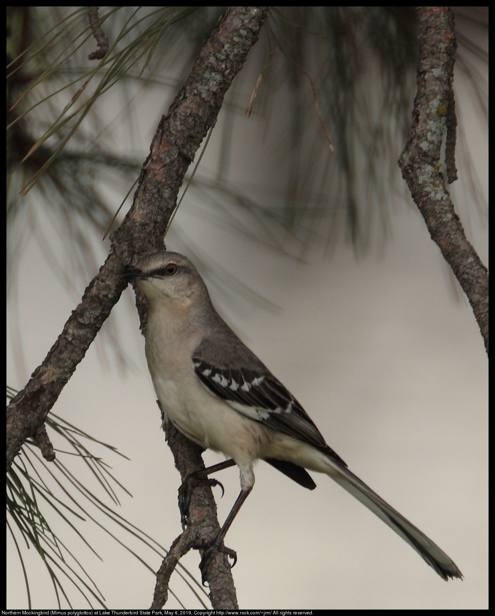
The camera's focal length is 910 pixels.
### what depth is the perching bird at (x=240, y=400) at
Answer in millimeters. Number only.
453

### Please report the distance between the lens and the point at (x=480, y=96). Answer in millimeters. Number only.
510

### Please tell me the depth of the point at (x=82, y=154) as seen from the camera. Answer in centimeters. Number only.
48.7

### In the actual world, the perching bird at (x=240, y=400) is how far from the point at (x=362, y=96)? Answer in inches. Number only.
7.4

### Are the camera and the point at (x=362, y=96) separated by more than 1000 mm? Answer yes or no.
No

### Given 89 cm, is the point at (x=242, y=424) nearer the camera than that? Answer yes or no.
Yes

